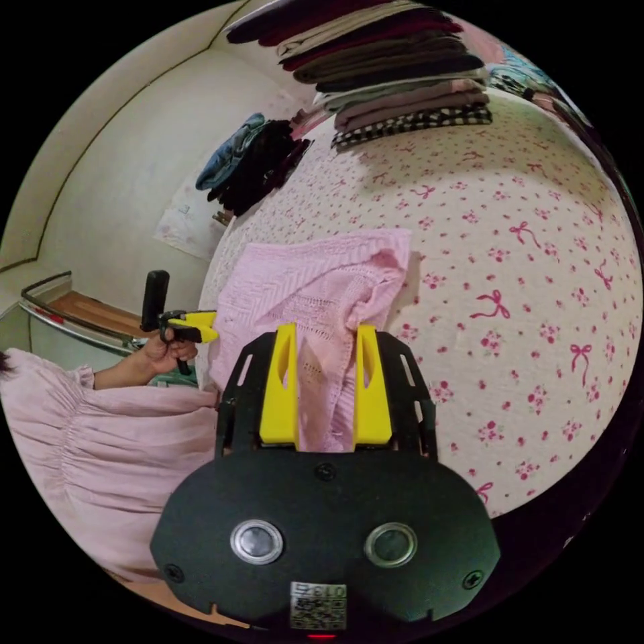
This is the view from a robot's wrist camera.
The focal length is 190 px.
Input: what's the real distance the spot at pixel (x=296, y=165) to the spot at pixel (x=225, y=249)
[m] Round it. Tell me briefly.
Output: About 0.45 metres, straight-line.
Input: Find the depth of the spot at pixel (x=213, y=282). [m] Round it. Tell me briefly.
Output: I'd say 0.66 metres.
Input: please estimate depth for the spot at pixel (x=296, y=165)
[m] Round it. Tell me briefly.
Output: I'd estimate 0.53 metres.
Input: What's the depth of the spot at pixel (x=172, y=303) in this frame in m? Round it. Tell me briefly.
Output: Somewhere near 1.74 metres.
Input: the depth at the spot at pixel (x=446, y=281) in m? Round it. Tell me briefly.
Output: Roughly 0.15 metres.
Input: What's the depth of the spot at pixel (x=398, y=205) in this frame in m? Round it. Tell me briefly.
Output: I'd estimate 0.21 metres.
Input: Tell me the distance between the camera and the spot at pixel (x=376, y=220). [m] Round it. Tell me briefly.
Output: Around 0.23 metres.
